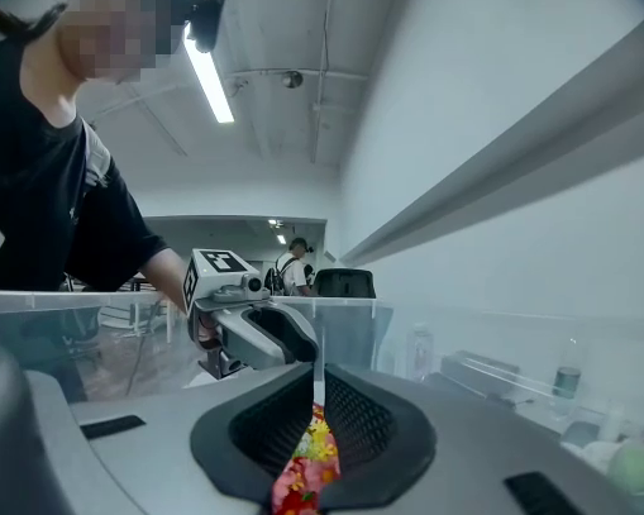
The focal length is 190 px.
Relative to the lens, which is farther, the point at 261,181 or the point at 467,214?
the point at 261,181

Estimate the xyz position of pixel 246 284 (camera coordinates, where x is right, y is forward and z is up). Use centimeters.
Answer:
(-9.4, 22.4, -3.2)

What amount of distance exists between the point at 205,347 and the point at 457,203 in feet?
3.30

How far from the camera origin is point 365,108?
165.6 cm

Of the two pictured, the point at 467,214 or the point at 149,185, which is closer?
the point at 467,214

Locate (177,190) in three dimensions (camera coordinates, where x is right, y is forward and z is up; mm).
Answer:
(-2529, 2818, 1229)

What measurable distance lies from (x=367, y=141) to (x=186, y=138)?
118.28 inches

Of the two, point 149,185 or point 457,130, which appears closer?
point 457,130

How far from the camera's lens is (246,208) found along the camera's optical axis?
2.90 m

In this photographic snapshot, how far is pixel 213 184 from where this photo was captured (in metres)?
2.88

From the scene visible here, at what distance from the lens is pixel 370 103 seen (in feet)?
4.91

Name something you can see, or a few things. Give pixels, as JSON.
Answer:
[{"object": "flowers", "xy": [304, 478]}]

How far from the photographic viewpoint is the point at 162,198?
277.7 cm

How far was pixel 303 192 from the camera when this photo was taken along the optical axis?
2986 mm

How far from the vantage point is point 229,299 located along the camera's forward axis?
20.5 cm

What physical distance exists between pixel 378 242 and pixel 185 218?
10.508 ft

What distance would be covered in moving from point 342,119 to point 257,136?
1.24 meters

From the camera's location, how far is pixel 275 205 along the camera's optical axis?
293.8 cm
